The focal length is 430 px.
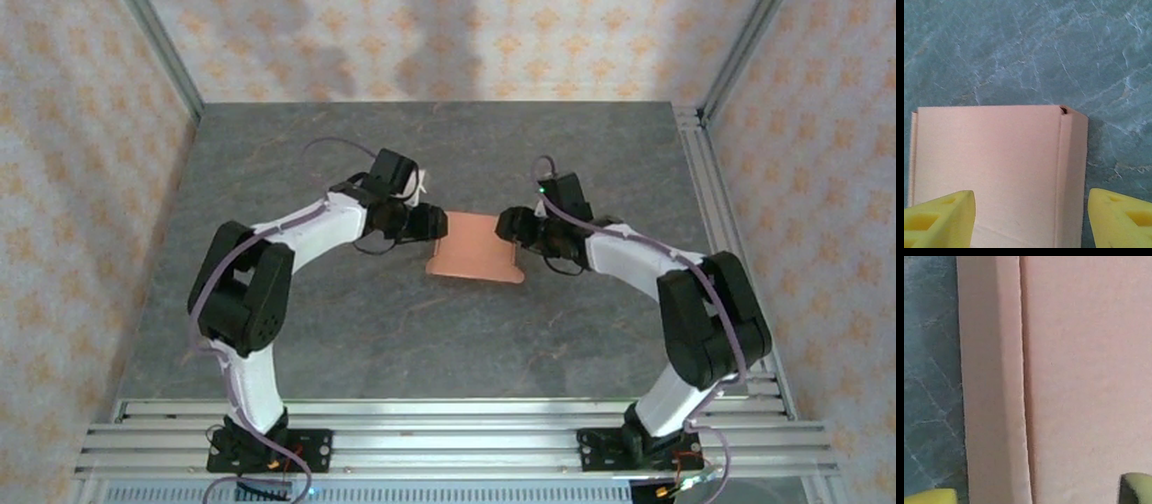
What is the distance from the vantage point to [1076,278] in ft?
0.374

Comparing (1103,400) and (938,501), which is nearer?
(938,501)

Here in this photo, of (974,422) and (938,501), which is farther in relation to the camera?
(974,422)

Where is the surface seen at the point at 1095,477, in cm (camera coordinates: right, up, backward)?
(1.9, -2.7, -12.6)

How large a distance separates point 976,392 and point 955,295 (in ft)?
0.111

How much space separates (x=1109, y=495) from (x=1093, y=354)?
0.043 m

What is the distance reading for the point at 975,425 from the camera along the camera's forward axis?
0.454 feet

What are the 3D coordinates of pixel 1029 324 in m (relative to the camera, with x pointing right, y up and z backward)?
(0.000, 0.014, -0.109)

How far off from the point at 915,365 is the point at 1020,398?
4.4 cm

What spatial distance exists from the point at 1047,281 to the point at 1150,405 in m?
0.052

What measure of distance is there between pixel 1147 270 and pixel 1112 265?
0.043ft

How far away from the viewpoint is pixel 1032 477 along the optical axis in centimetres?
11.7

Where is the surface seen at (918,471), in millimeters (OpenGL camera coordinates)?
(-36, -30, -144)

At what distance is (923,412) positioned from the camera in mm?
142

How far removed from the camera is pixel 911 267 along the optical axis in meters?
0.133

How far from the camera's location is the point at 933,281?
137mm

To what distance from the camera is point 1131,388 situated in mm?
128

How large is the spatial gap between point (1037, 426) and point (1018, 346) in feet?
0.071

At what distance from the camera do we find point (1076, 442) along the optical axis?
4.79 inches

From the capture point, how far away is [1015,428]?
0.113 metres
